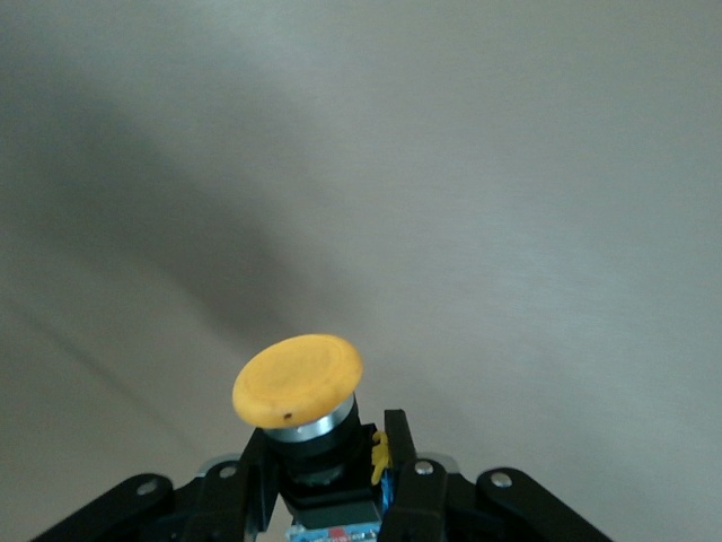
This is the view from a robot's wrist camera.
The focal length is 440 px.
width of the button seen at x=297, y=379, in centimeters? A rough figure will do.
4 centimeters
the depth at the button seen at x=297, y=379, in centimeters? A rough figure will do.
13 centimeters
